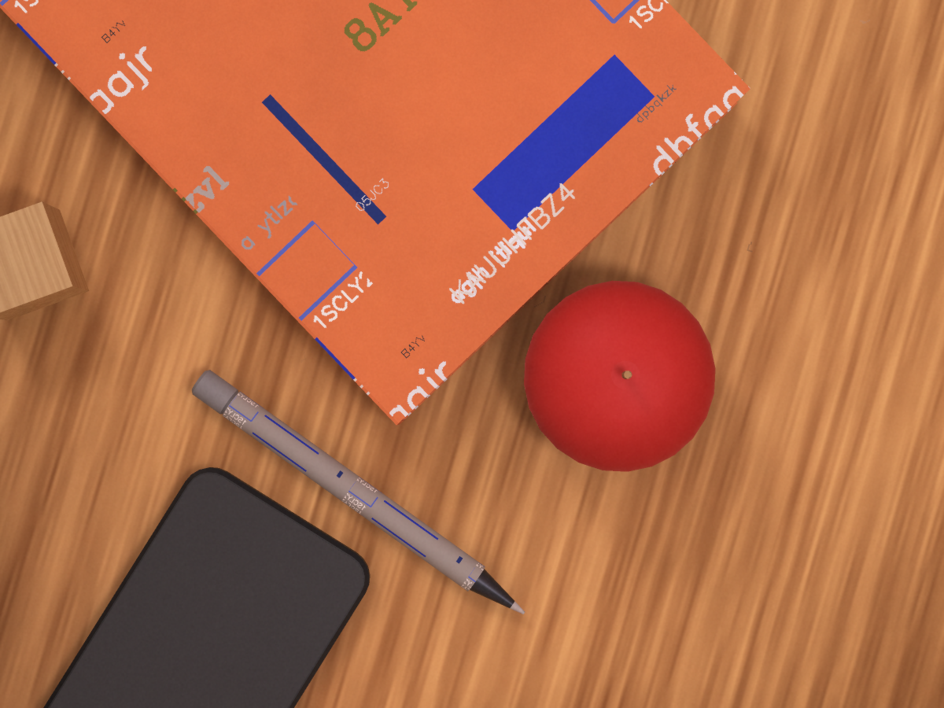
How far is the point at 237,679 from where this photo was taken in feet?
2.33

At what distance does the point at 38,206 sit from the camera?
69.3 cm

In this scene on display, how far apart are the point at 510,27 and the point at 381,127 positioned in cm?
5.4

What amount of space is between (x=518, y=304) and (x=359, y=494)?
0.284ft

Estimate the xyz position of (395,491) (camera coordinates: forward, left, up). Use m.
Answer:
(0.721, 0.027, -0.047)

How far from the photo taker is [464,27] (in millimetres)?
690

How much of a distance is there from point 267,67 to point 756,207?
17.5cm

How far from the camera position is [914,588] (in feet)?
2.36

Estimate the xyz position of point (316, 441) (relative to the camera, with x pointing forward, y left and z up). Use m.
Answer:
(0.722, 0.054, -0.030)

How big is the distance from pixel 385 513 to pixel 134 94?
16.4 cm

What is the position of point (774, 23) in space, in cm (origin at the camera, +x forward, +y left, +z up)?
(72.5, -10.5, 11.5)

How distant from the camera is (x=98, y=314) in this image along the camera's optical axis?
723 mm

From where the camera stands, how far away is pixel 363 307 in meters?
0.69

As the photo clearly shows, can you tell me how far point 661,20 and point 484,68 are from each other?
0.06 m

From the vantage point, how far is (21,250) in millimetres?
693

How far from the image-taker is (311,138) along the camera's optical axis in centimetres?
68.9

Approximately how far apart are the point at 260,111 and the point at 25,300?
0.10 metres

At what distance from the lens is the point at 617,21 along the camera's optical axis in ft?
2.27
